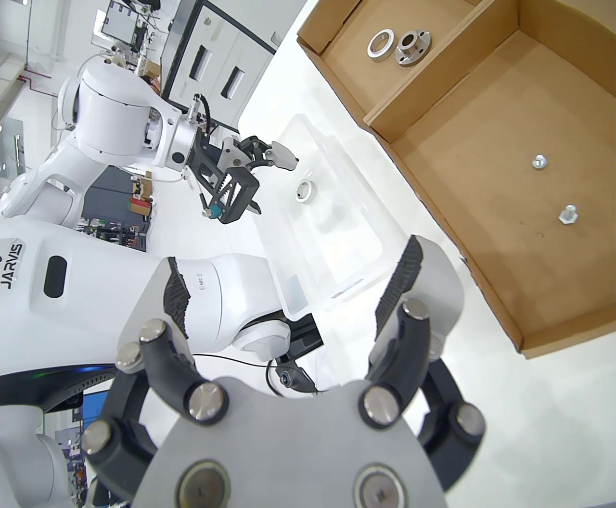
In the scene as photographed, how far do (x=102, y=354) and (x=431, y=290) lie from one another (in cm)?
44.7

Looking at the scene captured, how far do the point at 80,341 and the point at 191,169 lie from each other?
287 mm

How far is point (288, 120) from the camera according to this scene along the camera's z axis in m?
0.559

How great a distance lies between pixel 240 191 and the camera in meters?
0.262

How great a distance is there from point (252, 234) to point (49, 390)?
64.68 inches

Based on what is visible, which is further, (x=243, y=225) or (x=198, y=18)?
(x=243, y=225)

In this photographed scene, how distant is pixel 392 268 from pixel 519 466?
0.262m

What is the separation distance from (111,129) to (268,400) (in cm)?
33.9

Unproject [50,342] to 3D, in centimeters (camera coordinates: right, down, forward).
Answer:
(-32.6, 12.7, 28.6)

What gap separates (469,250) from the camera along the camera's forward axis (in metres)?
0.270

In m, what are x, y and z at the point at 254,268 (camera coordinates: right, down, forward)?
(-0.104, 0.054, 0.554)

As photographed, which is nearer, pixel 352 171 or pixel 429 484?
pixel 429 484

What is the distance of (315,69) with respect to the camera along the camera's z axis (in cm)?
50.7

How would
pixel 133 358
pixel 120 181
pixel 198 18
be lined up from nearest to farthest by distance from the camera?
pixel 133 358
pixel 198 18
pixel 120 181

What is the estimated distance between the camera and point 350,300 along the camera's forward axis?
0.394 m

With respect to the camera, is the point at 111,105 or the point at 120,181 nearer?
the point at 111,105

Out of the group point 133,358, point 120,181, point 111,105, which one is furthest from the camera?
point 120,181

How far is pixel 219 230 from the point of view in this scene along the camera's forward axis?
2.341 m

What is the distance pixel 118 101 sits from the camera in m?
0.244

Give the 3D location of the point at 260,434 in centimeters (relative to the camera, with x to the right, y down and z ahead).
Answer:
(-0.9, 4.5, 5.3)

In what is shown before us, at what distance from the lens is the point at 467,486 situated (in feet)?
0.794

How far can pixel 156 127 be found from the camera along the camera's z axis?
0.287m

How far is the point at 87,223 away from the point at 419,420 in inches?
197.07
